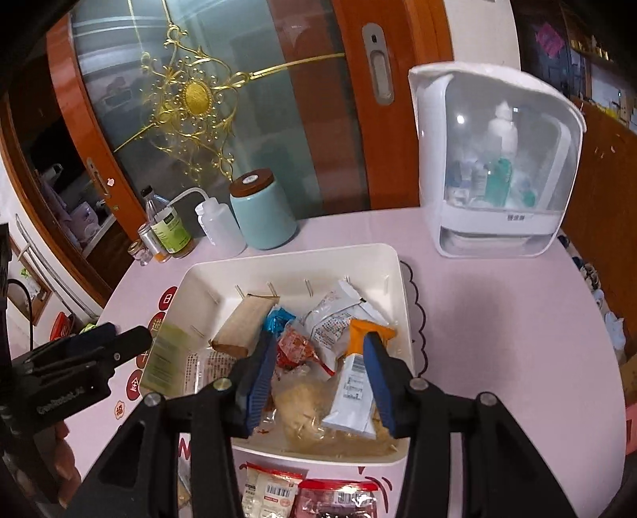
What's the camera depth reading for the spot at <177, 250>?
518 mm
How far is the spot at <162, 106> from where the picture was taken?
350 mm
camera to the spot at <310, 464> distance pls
212 mm
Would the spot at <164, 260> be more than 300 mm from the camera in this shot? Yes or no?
yes
